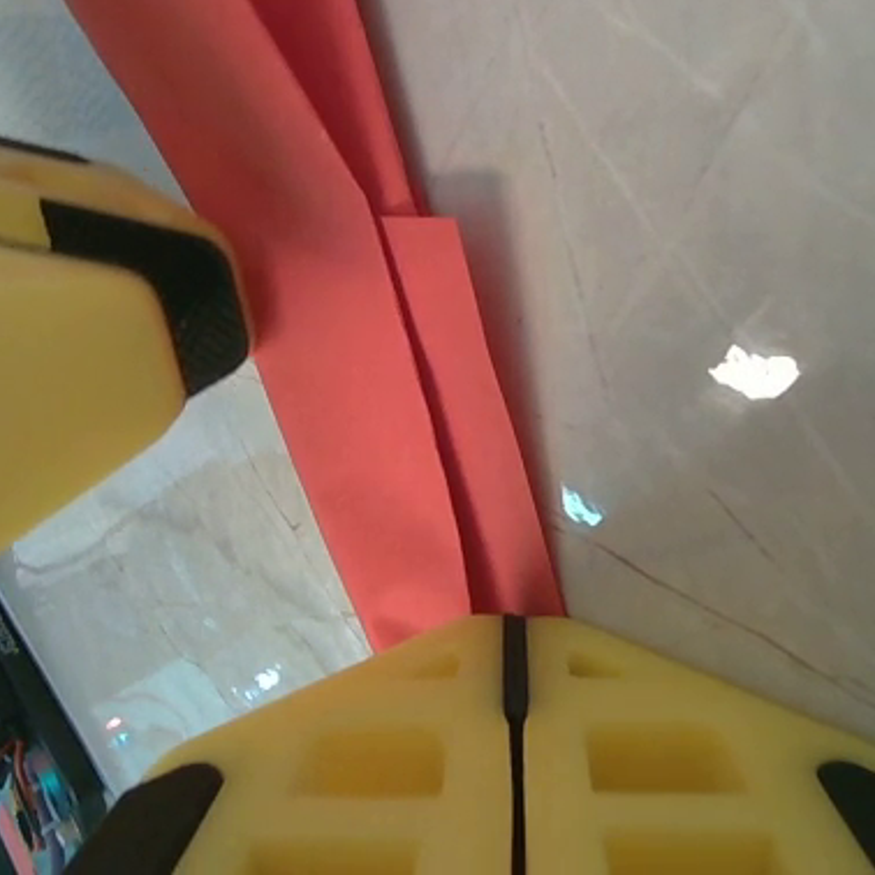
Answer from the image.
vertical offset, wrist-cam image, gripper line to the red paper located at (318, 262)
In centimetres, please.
3.7cm up
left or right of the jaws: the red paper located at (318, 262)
left
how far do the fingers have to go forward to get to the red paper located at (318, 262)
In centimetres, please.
about 1.9cm
